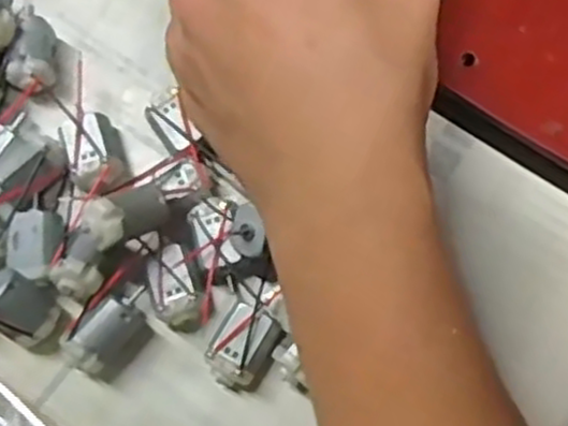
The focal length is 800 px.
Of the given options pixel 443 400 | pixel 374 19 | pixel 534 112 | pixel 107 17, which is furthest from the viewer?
pixel 107 17

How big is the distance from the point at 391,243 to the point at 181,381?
11.3 centimetres

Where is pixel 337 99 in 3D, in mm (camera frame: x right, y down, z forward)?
(15, -32, 224)

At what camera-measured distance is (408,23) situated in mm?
237

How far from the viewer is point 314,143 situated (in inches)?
8.78

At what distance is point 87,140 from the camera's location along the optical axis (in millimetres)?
309

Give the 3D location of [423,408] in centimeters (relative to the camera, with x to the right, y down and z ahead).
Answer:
(3.7, 5.1, 20.9)

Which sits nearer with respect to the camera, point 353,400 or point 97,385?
point 353,400

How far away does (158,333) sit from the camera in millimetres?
299

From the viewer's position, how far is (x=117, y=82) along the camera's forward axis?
0.330 meters

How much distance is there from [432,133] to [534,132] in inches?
1.69

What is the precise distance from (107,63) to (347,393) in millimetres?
179

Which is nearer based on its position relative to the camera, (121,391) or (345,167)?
(345,167)

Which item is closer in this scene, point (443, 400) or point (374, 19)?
point (443, 400)

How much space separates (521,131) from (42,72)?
0.183m

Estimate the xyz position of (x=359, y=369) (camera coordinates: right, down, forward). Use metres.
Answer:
(0.021, 0.043, 0.219)

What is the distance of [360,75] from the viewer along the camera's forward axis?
227 millimetres

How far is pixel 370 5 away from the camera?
234mm

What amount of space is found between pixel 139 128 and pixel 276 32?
0.111 metres

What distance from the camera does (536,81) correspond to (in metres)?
0.283

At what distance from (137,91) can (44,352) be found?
0.352 feet

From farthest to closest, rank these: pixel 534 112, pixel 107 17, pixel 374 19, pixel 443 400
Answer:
pixel 107 17
pixel 534 112
pixel 374 19
pixel 443 400

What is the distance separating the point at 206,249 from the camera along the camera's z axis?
0.288m
